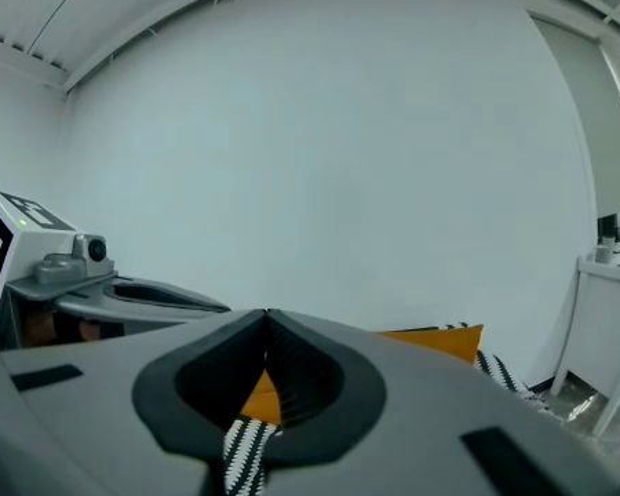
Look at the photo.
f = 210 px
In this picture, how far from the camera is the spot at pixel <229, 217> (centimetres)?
90.9 centimetres
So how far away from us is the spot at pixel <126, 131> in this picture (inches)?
36.2 inches
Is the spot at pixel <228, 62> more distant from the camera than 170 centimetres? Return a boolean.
false
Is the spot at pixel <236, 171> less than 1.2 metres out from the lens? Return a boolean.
true
